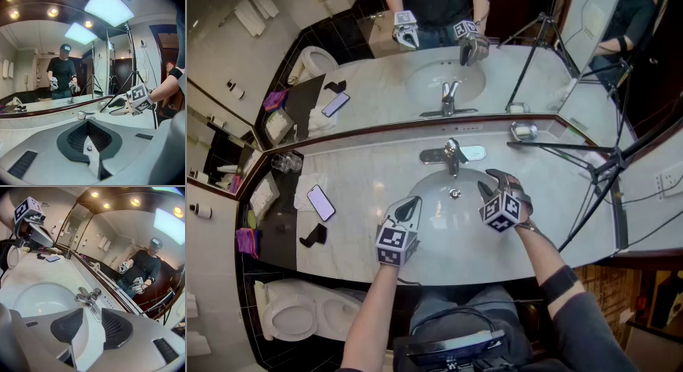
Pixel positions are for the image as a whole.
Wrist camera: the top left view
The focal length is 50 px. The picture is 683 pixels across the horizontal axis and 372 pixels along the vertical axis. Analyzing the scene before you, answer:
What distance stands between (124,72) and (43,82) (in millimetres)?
2354

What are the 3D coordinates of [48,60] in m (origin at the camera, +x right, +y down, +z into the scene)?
(-1.546, -1.148, 1.393)

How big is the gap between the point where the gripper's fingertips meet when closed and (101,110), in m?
0.45

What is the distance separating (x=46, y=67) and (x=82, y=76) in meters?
1.38

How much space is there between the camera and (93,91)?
0.72 m

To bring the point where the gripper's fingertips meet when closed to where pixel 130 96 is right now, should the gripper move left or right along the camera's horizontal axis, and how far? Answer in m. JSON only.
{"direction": "right", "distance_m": 0.164}

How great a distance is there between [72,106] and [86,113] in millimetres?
135

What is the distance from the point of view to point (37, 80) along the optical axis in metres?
1.30

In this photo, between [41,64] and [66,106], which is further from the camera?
[41,64]

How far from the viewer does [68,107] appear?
37.4cm

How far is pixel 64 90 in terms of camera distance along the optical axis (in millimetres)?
958

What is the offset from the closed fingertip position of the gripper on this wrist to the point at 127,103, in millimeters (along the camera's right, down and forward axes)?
(157, -2, 105)

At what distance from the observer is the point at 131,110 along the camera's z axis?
0.617 ft

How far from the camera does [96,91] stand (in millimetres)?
1169

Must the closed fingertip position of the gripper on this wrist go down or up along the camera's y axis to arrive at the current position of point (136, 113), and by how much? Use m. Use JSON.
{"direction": "down", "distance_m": 0.035}

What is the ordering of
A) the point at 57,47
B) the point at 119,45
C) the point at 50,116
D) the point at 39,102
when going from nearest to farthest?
1. the point at 50,116
2. the point at 39,102
3. the point at 119,45
4. the point at 57,47

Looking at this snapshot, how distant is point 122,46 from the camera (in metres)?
0.74

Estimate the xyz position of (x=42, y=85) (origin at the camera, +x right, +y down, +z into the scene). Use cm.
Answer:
(-176.7, -24.8, 145.1)

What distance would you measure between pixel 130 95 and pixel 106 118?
32.7 centimetres

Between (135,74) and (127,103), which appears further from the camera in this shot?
(135,74)

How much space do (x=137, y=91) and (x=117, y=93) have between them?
299 millimetres

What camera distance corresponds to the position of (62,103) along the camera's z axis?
0.68m

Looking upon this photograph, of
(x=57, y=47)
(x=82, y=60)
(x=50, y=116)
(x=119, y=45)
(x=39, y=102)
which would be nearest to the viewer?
(x=50, y=116)

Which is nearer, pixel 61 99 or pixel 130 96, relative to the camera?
pixel 130 96

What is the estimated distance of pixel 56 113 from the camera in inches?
12.78

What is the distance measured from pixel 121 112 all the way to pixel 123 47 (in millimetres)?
1101

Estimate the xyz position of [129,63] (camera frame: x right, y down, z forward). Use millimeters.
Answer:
(636, -476, 764)
